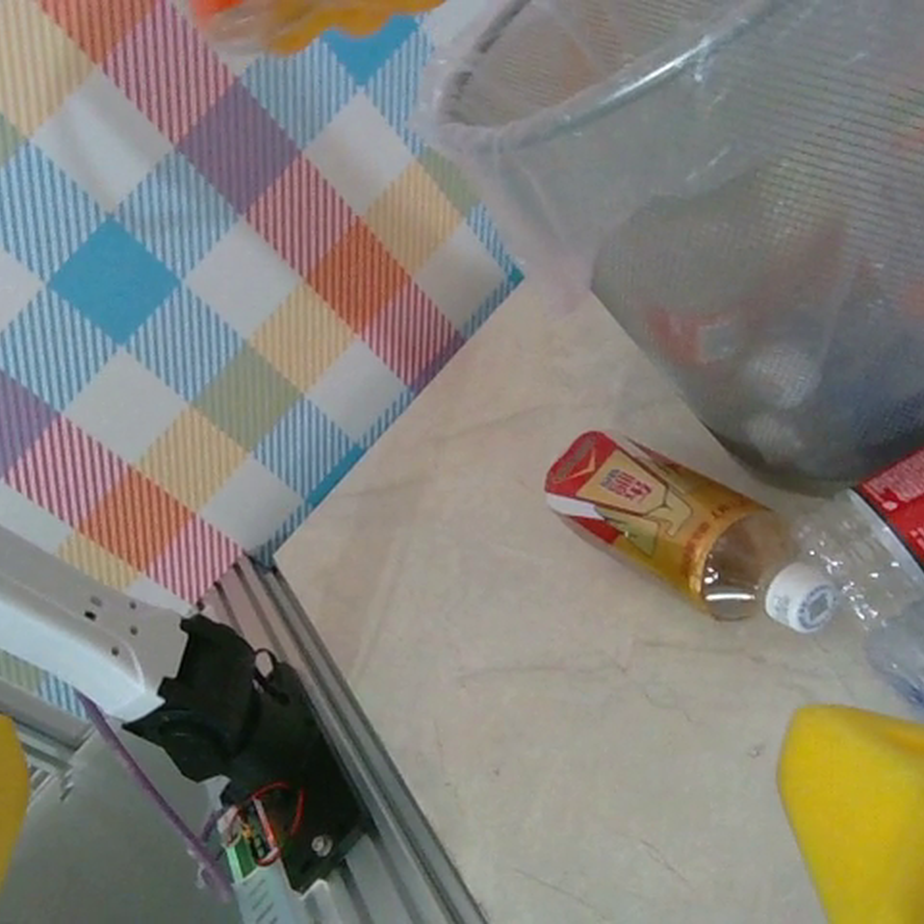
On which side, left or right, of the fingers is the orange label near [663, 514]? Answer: Right.
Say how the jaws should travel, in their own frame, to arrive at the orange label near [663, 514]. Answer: Right by 5.8 inches; down by 5.2 inches; forward by 11.3 inches.
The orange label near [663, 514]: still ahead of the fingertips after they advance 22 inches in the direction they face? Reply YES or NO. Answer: NO.
